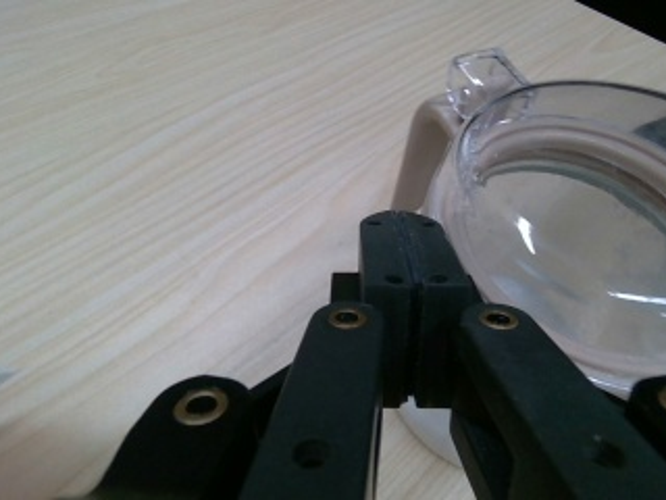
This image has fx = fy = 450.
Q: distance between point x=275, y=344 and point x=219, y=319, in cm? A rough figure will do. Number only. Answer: 3
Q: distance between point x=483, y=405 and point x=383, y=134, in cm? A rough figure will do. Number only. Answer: 21
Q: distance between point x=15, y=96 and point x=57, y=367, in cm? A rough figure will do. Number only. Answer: 18
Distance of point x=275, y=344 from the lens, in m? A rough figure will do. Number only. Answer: 0.18
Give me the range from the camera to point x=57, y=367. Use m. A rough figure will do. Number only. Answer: 0.18
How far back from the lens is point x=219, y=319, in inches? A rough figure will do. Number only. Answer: 7
